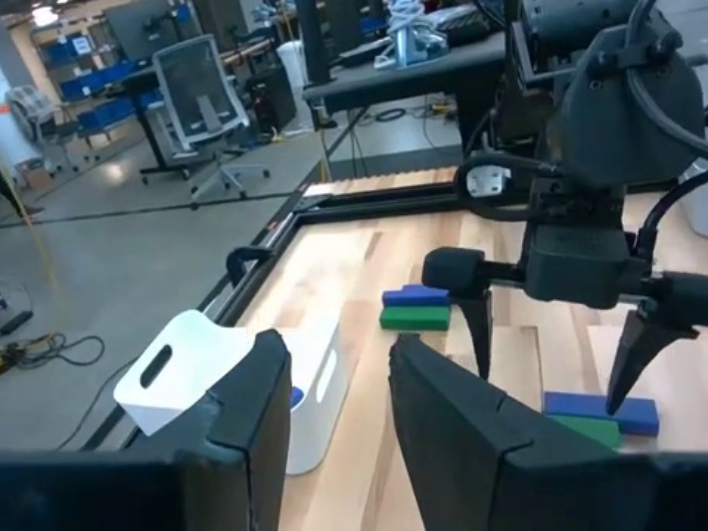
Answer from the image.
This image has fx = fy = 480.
how far forward along the gripper's pointing direction is the blue block at column 636, row 418 relative to the finger tips -> About 7.7 inches along the axis.
I'm trying to aim at the blue block at column 636, row 418 — tell me the sideways and up/down shift. -> That's 9.4 inches to the right and 6.6 inches down.
